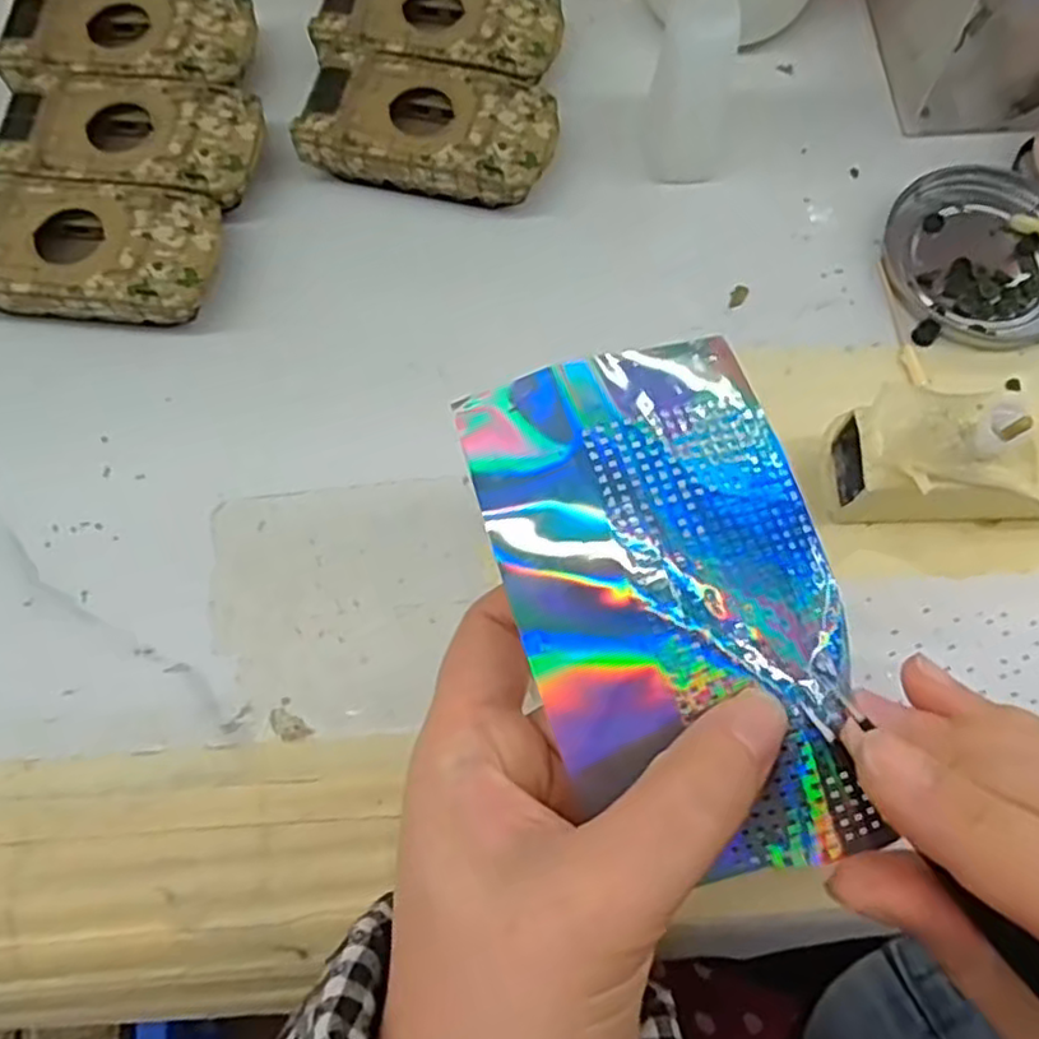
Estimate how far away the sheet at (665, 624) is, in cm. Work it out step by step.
Opposite edges: (599, 353), (773, 870)
Real size: about 12.4 cm
Size in the image = sqrt((773 - 599)^2 + (870 - 353)^2) = 545 px
Focal length: about 820 px
Depth = focal length * real size / size in the image = 820 * 12.4 / 545 = 18.7 cm
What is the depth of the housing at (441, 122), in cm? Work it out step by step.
Opposite edges: (303, 107), (554, 154)
Real size: about 10.2 cm
Size in the image = sqrt((554 - 303)^2 + (154 - 107)^2) = 255 px
Depth = focal length * real size / size in the image = 820 * 10.2 / 255 = 32.8 cm
